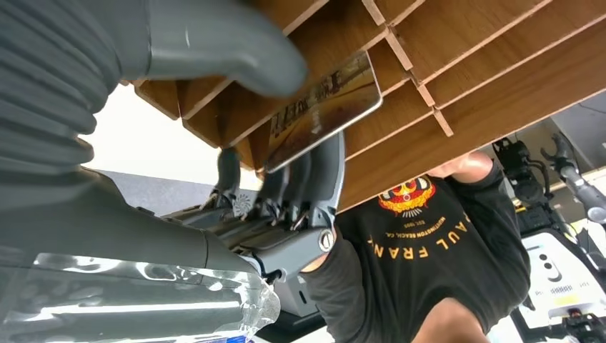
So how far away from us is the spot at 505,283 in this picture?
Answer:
532 mm.
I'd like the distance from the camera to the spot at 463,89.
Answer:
123 mm.
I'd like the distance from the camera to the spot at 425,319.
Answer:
502 mm.
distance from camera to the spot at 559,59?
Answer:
125 mm.
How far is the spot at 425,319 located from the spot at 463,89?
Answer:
485 mm.
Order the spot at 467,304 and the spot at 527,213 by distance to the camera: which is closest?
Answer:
The spot at 467,304.
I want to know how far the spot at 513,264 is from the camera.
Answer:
548 mm.
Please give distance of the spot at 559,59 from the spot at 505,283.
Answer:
532 mm.
